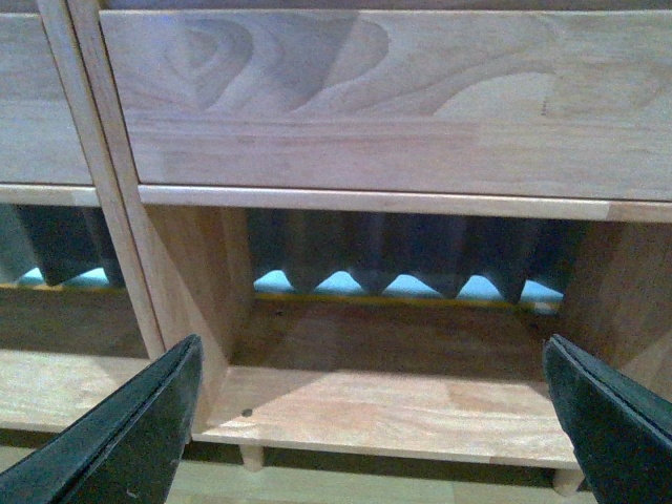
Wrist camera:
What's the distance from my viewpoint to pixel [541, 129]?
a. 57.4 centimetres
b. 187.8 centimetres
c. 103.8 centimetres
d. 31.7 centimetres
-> d
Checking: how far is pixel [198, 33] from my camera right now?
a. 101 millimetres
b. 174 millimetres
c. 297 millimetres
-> c
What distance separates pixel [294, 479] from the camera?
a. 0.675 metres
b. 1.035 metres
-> a
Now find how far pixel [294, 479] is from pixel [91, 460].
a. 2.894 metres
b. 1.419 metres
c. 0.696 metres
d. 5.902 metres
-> c
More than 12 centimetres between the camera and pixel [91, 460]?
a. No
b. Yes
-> a
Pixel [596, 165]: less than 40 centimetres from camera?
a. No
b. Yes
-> b
